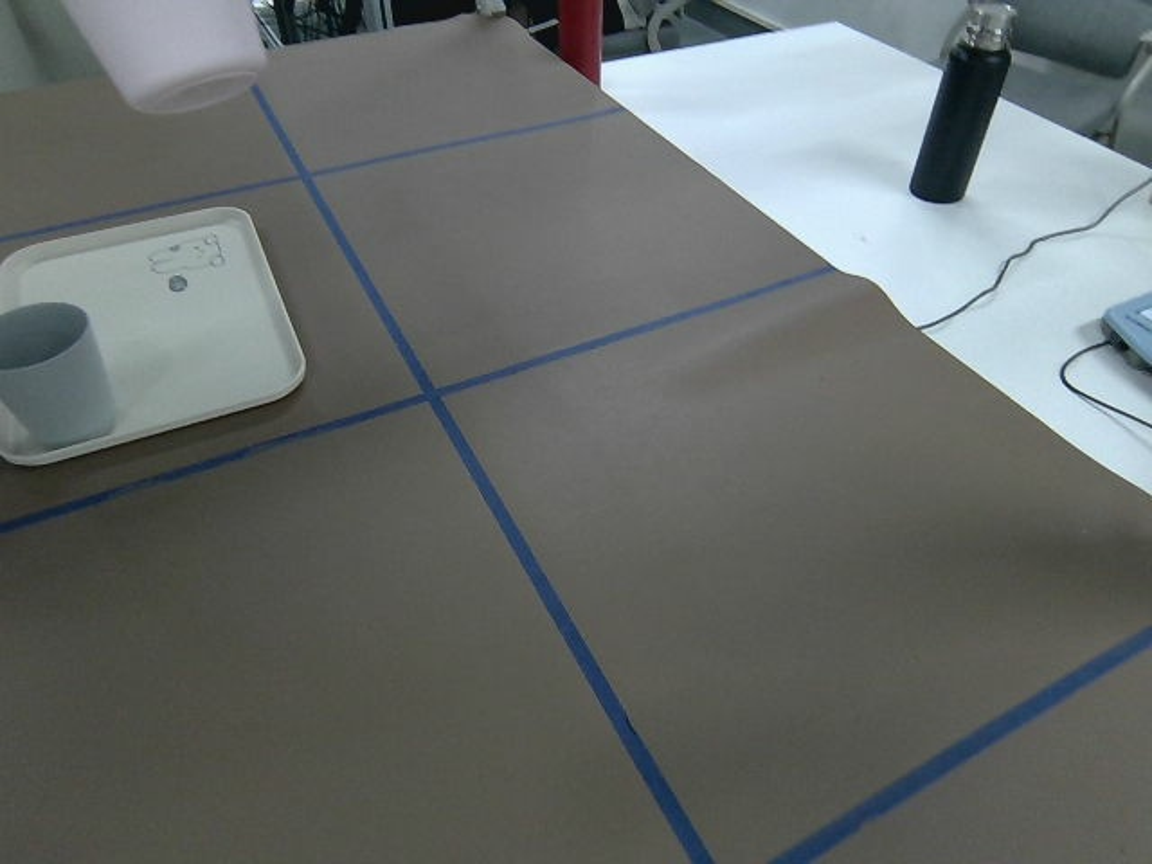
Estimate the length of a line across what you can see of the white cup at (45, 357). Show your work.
True span ≈ 10.0 cm
Edge pixels: (30, 305), (70, 444)
Span in pixels = √((70 - 30)² + (444 - 305)²) = 145 px
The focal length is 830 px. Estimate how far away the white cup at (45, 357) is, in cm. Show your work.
Depth = focal length × true span / span in pixels = 830 × 10.0 / 145 = 57.2 cm
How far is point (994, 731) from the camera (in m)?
0.449
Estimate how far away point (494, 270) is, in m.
0.773
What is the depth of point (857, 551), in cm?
53.7
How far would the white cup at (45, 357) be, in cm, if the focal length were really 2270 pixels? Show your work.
Depth = focal length × true span / span in pixels = 2270 × 10.0 / 145 = 156.6 cm
